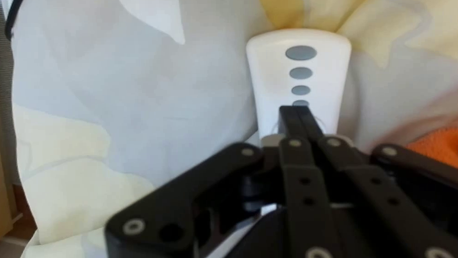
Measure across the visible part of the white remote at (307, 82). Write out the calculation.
True span ≈ 5.3 cm
Opposite edges: (253, 91), (346, 77)
Apparent span = √((346 − 253)² + (91 − 77)²) = 94 px
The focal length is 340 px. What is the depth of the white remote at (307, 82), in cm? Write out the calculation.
Distance = focal length × true span ÷ apparent span = 340 × 5.3 ÷ 94 = 19.2 cm
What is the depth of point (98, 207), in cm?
27.2
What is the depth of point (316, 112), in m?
0.20
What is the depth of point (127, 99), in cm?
23.7
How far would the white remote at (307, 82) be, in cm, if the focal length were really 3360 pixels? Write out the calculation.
Distance = focal length × true span ÷ apparent span = 3360 × 5.3 ÷ 94 = 189.4 cm
